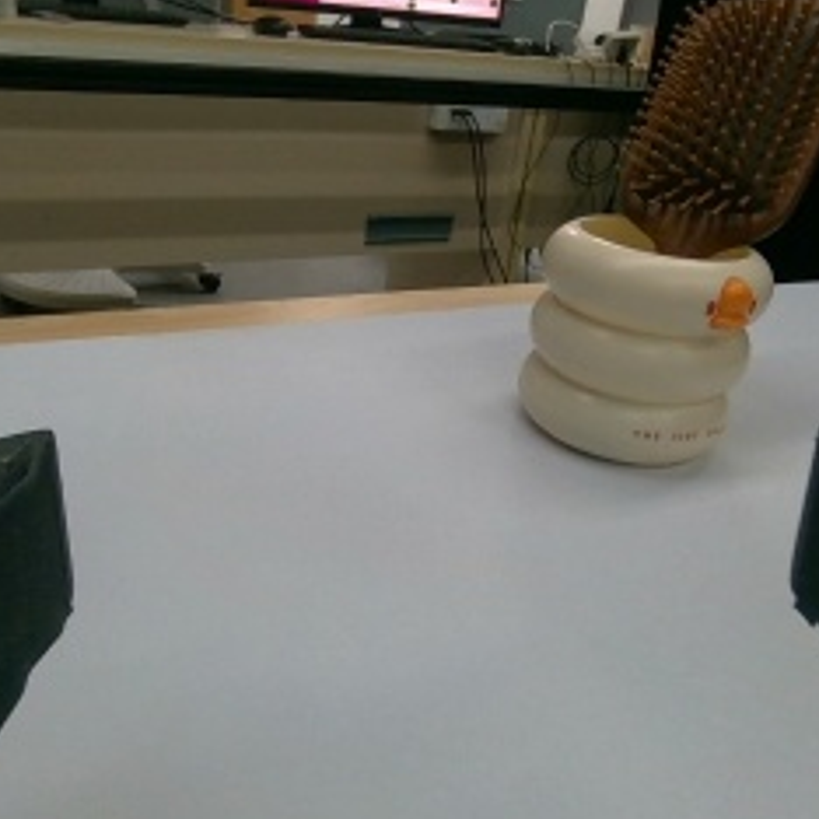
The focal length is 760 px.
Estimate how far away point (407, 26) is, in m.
1.768
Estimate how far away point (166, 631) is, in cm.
24.4
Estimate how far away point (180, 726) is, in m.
0.212
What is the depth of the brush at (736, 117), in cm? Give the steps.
Real span ≈ 7.9 cm
Edges: (655, 83), (816, 150)
Apparent span = √((816 − 655)² + (150 − 83)²) = 174 px
Distance from the camera = focal length × real span ÷ apparent span = 760 × 7.9 ÷ 174 = 34.5 cm
